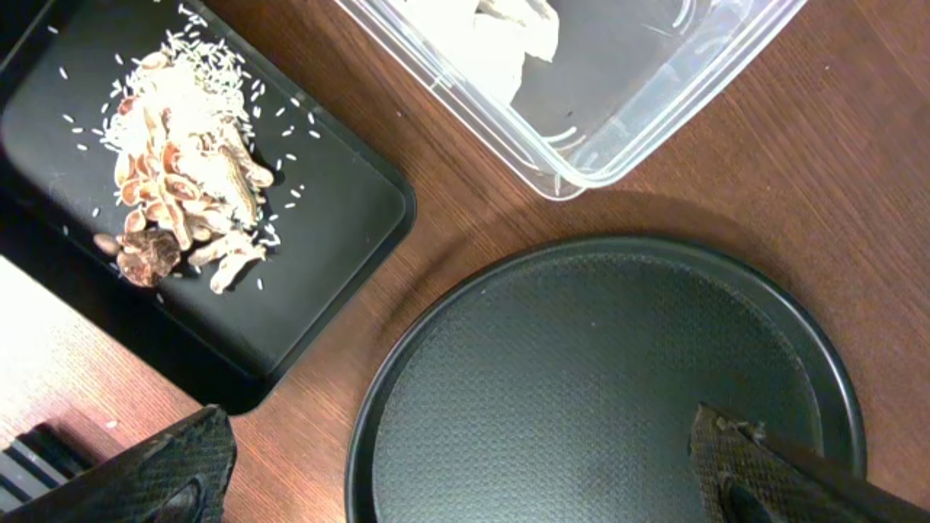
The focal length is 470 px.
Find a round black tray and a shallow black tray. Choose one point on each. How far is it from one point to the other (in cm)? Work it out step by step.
Round black tray: at (611, 376), depth ≈ 33.4 cm
Shallow black tray: at (334, 247), depth ≈ 31.4 cm
Gap across the image ≈ 21.1 cm
Depth gap = 33.4 − 31.4 = 2.0 cm
Distance = √(gap across the image² + depth gap²) = √(21.1² + 2.0²) = 21.2 cm
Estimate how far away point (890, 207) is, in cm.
32.9
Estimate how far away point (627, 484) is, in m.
0.346
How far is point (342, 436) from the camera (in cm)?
33.6
